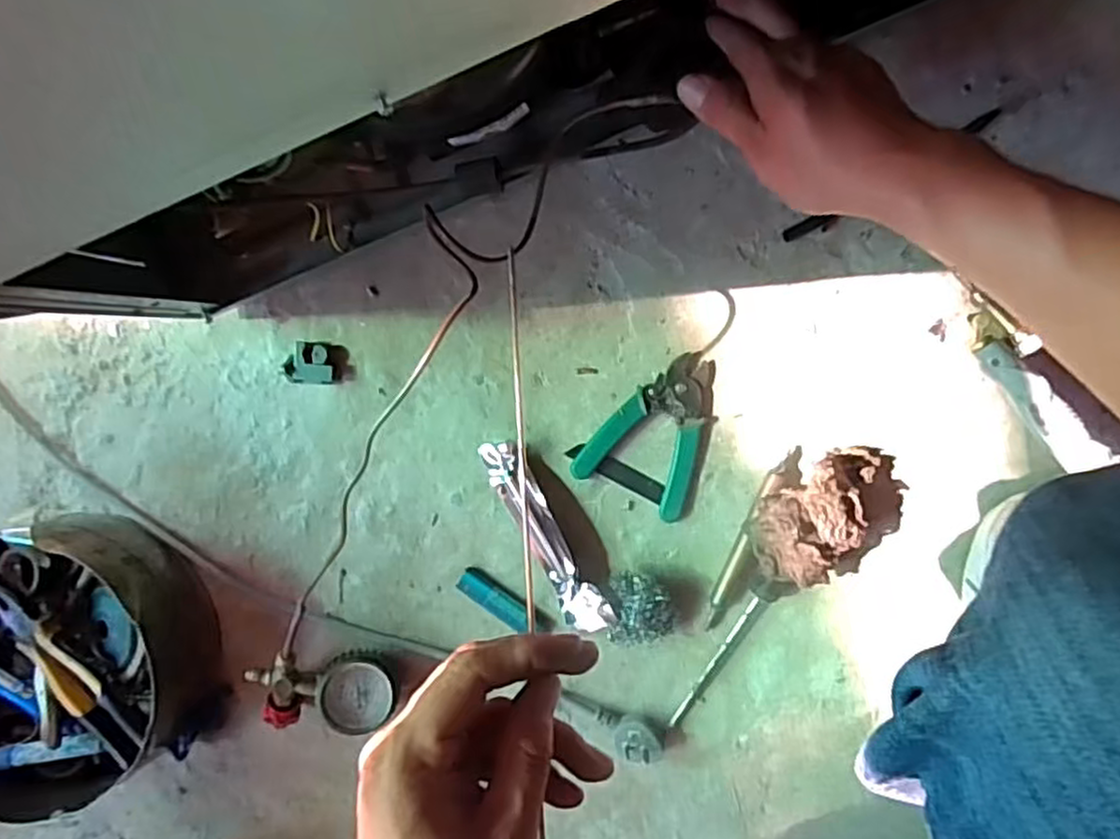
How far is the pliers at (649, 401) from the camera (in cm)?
57.4
